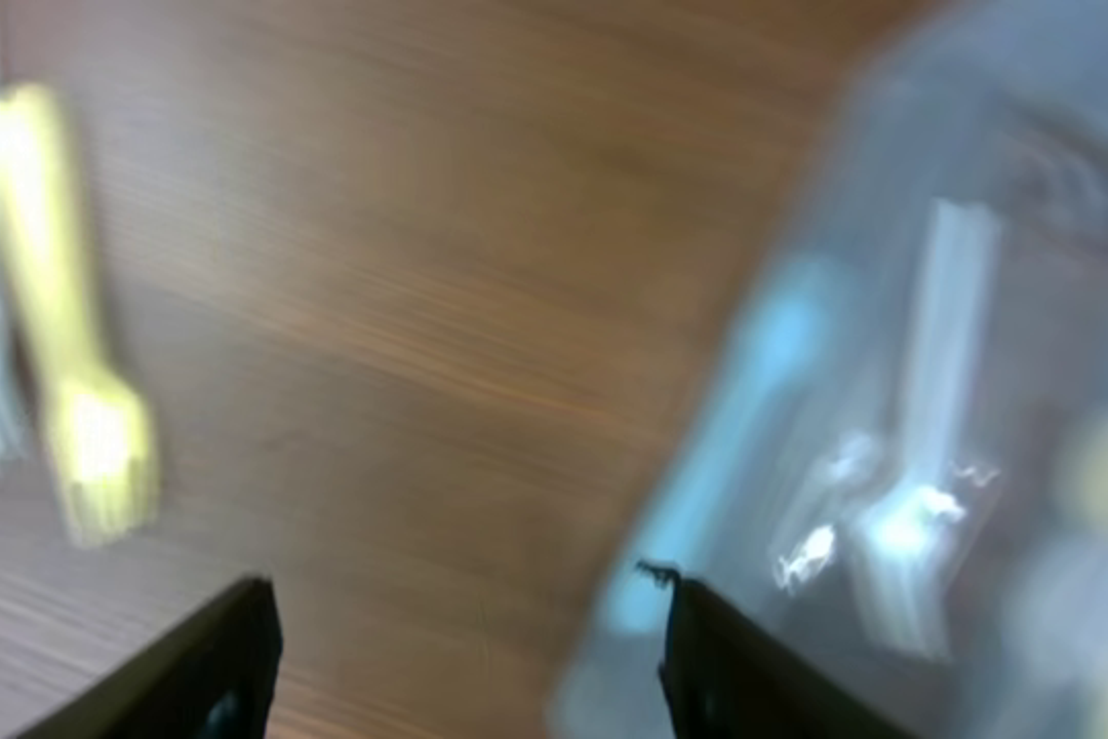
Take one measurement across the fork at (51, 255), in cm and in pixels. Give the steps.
Physical size ~ 16.3 cm
Opposite edges: (9, 92), (124, 533)
Apparent size = sqrt((124 - 9)**2 + (533 - 92)**2) = 456 px
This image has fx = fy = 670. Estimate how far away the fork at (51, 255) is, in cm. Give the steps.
Distance from the camera = focal length * physical size / apparent size = 670 * 16.3 / 456 = 23.9 cm
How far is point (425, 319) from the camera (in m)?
0.247
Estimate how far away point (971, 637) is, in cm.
26.2
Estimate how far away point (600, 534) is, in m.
0.253
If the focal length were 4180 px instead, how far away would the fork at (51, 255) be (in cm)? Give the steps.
Distance from the camera = focal length * physical size / apparent size = 4180 * 16.3 / 456 = 149.4 cm
